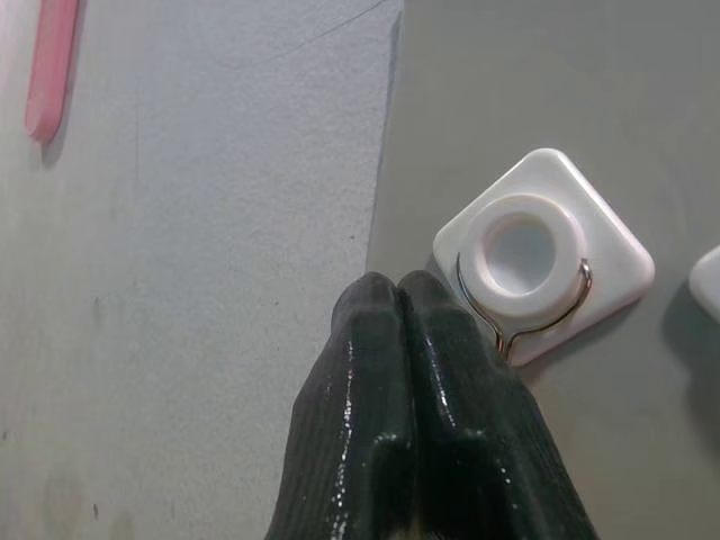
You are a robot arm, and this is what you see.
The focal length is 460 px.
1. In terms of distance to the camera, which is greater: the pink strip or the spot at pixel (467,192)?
the pink strip
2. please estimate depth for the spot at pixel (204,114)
9.5 in
